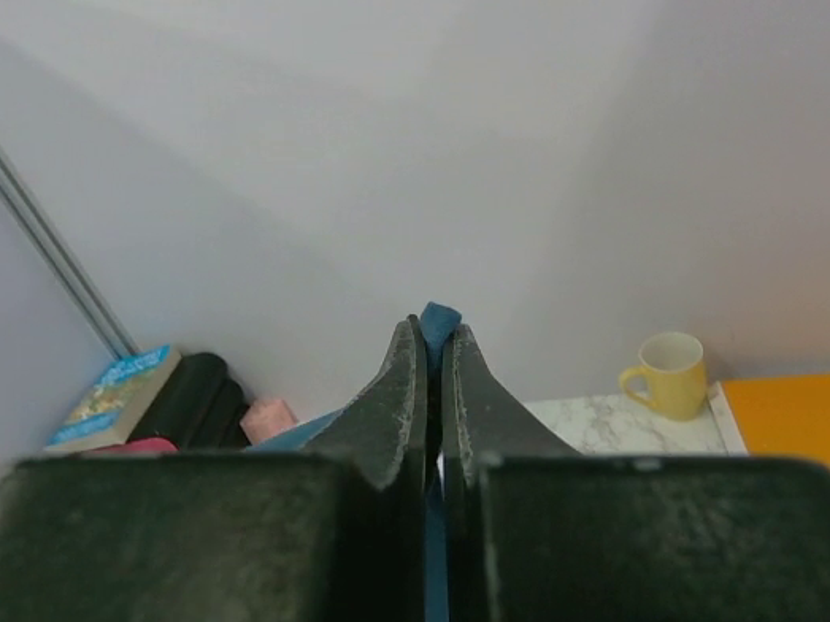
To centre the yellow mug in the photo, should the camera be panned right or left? Right
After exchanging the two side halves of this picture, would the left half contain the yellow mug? Yes
